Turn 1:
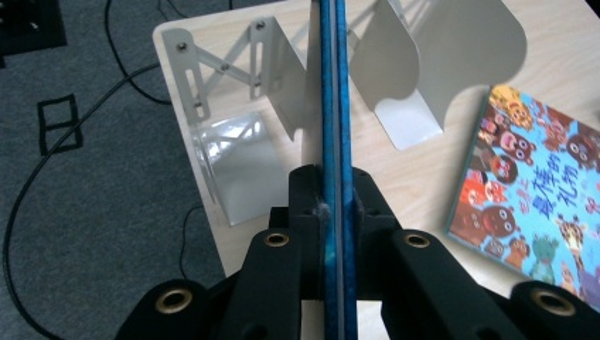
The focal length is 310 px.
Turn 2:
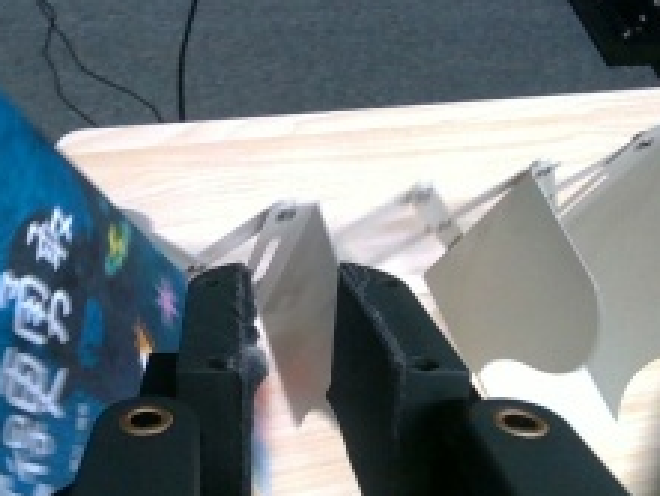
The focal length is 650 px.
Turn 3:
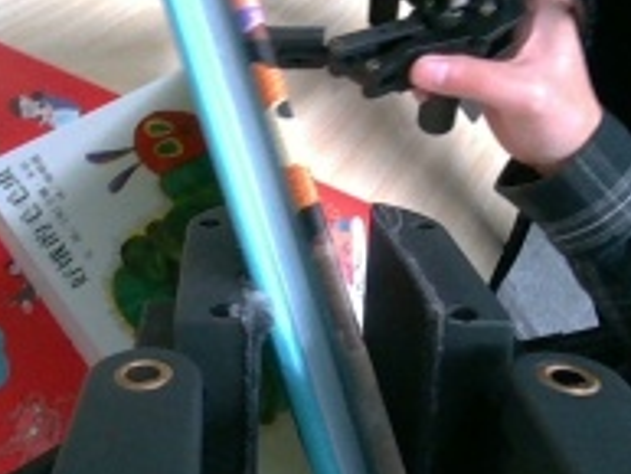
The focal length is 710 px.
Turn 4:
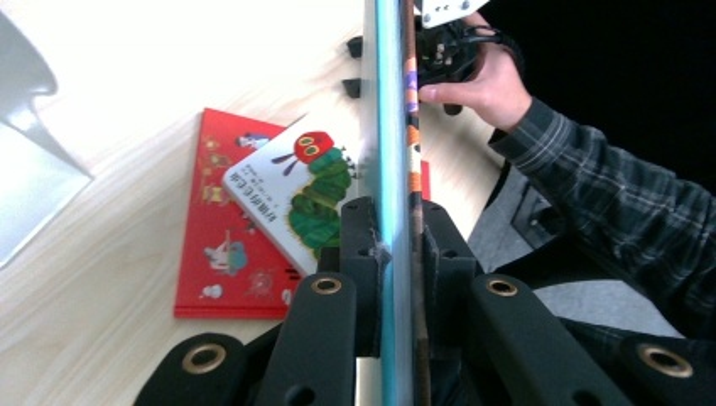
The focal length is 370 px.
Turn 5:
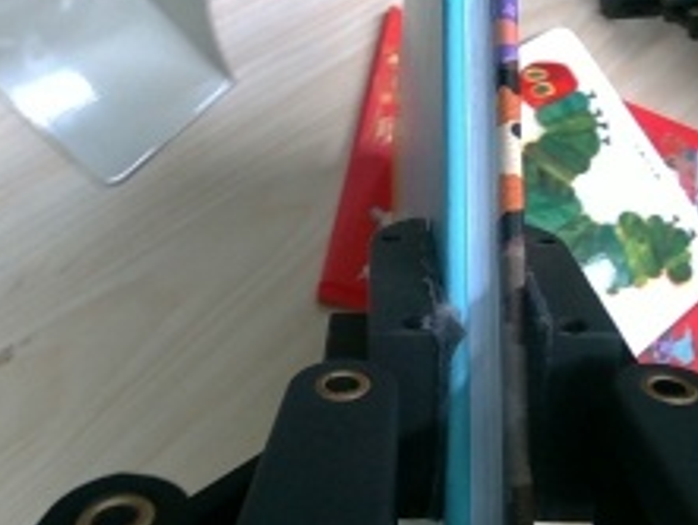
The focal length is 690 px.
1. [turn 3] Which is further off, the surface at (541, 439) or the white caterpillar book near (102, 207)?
the white caterpillar book near (102, 207)
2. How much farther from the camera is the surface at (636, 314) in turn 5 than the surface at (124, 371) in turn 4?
11.3 centimeters
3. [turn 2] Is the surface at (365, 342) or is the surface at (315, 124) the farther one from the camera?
the surface at (315, 124)
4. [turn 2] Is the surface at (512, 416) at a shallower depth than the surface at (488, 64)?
yes
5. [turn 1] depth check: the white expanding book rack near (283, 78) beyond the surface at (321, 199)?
yes
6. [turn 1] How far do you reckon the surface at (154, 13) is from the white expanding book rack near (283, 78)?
119.7 centimeters
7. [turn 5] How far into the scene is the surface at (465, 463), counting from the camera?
7.9 centimeters
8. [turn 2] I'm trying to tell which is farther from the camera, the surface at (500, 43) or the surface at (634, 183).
the surface at (500, 43)
